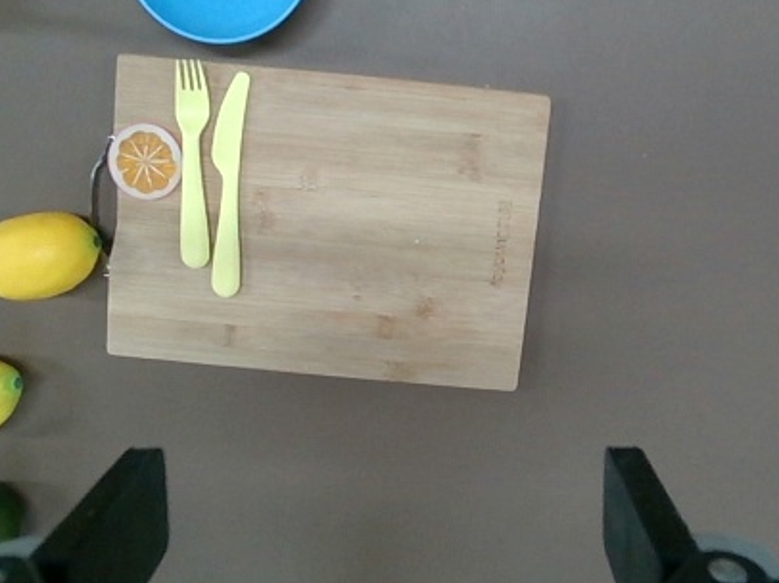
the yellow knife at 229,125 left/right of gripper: Left
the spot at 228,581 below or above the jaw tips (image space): Below
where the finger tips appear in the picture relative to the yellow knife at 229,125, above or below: Below
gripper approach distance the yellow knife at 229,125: 405 mm
